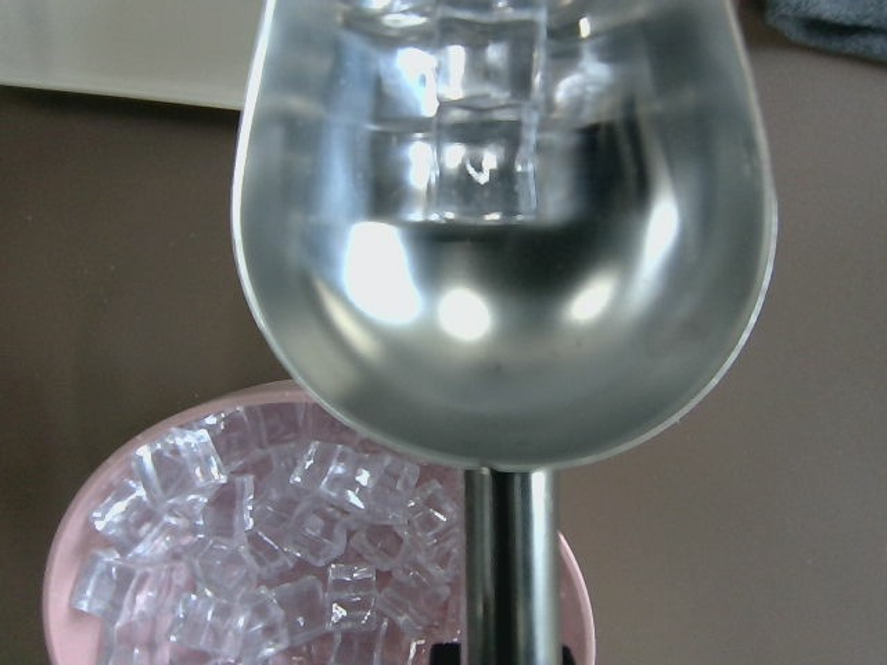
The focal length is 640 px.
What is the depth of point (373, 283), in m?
0.14
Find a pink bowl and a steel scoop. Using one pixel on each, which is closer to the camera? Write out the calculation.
Pink bowl: pixel (72, 631), depth ≈ 22.9 cm
Steel scoop: pixel (506, 218), depth ≈ 14.0 cm
Depths: 14.0 < 22.9
Answer: steel scoop
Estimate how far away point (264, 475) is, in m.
0.25
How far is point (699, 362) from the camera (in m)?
0.13
